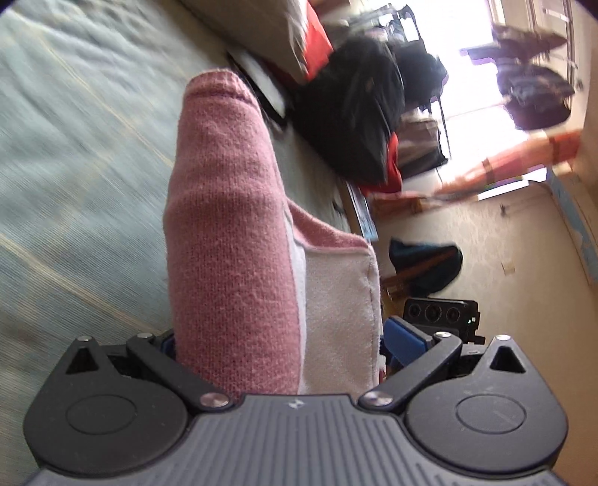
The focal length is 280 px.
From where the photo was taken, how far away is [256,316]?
0.293 ft

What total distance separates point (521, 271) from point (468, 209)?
668 mm

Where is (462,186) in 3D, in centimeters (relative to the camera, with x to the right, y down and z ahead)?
(132.5, -52.8, 189.1)

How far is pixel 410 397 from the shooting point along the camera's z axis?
6.0cm

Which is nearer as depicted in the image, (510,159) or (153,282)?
(153,282)

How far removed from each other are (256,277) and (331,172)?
2.465 ft

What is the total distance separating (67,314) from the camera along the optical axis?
0.400 feet

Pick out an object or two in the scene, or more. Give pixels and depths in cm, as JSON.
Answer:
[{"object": "black bag", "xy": [351, 112], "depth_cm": 55.3}, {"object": "pale green bedspread", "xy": [75, 131], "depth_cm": 14.6}]

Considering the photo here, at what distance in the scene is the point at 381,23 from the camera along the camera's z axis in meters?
1.352

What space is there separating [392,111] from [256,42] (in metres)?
0.423

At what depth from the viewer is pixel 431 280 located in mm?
1422

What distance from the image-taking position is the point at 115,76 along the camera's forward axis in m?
0.187

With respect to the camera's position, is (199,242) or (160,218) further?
(160,218)

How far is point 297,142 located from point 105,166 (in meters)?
0.485

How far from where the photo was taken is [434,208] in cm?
205.1

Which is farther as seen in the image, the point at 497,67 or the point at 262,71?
the point at 497,67

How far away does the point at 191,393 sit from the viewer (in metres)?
0.062

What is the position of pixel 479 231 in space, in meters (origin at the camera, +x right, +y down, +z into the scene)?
(1.372, -0.158, 1.759)
